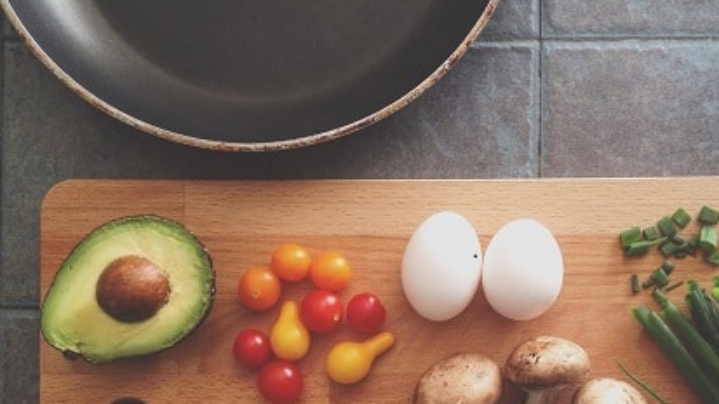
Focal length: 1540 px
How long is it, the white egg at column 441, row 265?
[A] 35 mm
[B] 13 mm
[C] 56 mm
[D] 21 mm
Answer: C
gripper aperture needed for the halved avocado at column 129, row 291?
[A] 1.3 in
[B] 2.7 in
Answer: B
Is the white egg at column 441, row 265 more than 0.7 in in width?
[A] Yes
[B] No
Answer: A
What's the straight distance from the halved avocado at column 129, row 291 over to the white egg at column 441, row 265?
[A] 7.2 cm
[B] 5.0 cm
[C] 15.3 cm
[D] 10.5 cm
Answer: C
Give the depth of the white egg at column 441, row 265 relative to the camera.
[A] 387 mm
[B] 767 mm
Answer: B
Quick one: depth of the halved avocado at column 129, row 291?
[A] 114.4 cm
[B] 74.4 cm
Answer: B
